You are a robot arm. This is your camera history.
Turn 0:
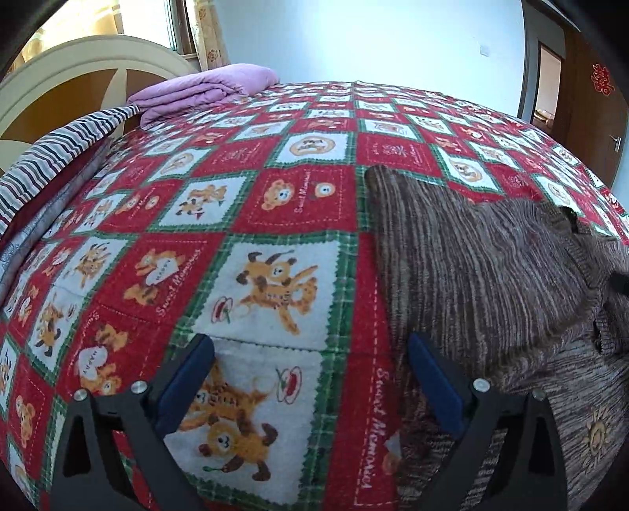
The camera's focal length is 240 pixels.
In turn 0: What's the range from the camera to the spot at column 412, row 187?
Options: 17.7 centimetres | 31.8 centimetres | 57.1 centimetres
17.7 centimetres
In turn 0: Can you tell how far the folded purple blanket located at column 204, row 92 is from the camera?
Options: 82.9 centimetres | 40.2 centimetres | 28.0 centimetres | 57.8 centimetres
57.8 centimetres
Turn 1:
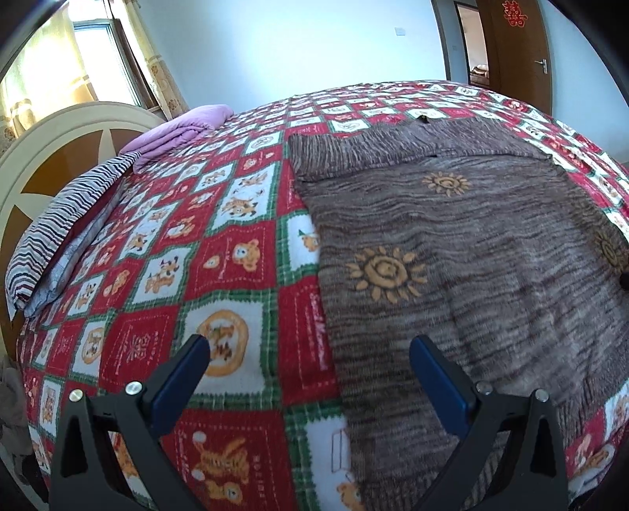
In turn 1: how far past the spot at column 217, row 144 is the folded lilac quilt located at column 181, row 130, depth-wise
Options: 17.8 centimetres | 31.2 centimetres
17.8 centimetres
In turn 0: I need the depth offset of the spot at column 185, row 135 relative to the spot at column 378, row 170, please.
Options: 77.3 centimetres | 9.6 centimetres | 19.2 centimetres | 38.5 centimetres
19.2 centimetres
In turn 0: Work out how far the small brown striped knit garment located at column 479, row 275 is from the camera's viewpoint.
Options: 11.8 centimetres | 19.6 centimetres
11.8 centimetres
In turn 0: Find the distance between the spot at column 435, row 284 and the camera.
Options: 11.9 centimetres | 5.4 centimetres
11.9 centimetres
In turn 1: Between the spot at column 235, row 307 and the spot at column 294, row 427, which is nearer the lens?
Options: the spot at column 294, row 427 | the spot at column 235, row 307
the spot at column 294, row 427
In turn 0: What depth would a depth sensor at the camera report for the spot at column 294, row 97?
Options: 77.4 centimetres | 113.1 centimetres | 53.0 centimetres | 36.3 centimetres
53.0 centimetres
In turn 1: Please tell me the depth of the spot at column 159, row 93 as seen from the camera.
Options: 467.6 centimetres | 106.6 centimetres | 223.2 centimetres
106.6 centimetres
